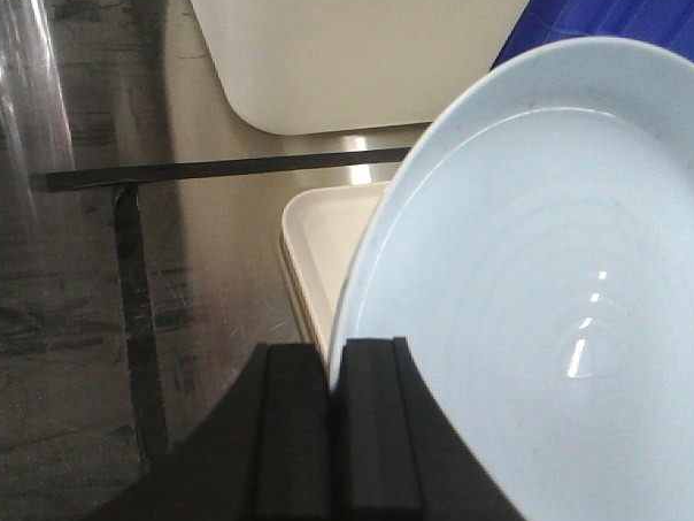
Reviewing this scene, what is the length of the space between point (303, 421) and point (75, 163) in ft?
1.201

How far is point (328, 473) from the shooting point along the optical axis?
0.267 feet

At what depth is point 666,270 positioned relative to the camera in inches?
7.40

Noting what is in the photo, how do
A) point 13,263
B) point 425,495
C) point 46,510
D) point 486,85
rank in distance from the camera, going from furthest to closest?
1. point 13,263
2. point 46,510
3. point 486,85
4. point 425,495

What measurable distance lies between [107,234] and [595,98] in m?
0.304

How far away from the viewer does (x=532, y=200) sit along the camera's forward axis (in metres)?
0.164

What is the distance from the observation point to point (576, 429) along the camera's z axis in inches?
6.65

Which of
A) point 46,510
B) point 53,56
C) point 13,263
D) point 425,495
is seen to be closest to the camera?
point 425,495

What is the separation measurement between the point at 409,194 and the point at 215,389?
8.66 inches

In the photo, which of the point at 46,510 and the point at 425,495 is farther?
the point at 46,510

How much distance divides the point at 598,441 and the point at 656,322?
0.142 feet

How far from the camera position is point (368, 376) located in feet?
0.337

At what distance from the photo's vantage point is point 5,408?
29.1cm

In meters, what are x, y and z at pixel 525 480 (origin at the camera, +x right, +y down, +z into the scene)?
(0.049, 0.060, 0.160)

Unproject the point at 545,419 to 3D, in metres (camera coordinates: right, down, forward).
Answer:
(0.056, 0.045, 0.165)

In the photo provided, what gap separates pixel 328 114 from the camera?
1.445ft

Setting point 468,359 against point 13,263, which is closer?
point 468,359

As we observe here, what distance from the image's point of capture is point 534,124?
16.3 cm

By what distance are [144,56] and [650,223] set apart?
430mm

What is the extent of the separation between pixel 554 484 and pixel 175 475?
125 mm

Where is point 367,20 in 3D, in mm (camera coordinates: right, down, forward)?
(14, -161, 376)

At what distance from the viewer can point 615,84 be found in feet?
0.546

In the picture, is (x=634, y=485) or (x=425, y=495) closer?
(x=425, y=495)
